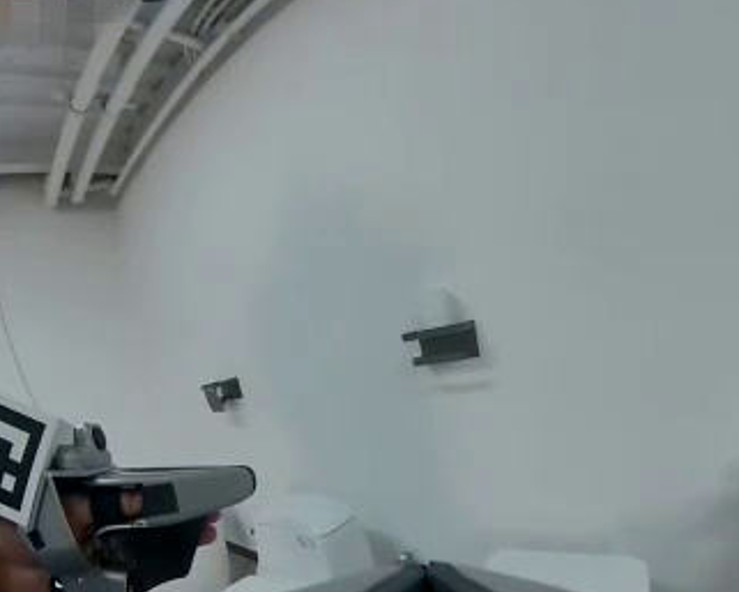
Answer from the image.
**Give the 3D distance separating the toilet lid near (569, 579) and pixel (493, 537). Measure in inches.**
12.6

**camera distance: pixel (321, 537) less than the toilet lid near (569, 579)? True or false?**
False.

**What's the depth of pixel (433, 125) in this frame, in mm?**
929

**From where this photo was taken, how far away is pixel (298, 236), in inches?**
48.9

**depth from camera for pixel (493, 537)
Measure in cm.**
81.2

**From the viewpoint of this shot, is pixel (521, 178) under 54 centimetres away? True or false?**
False.

